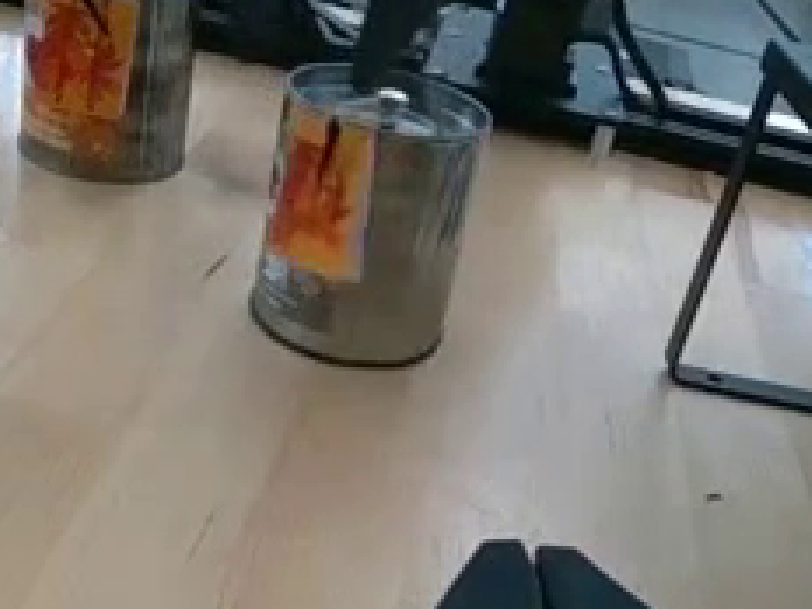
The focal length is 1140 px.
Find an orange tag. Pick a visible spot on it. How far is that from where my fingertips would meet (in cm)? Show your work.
Where the fingertips would meet: pixel (550, 607), depth: about 10.9 cm
Orange tag: pixel (316, 232), depth: about 39.1 cm
Ahead = object depth - fingertip depth = 39.1 - 10.9 = 28.2 cm
Right of the fingertips: about -5.3 cm
Down from the fingertips: about -8.1 cm
Distance = sqrt(ahead^2 + right^2 + down^2) = sqrt(28.2^2 + (-5.3)^2 + (-8.1)^2) = 29.8 cm
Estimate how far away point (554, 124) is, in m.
0.693
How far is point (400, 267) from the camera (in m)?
0.397
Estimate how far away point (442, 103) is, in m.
0.393
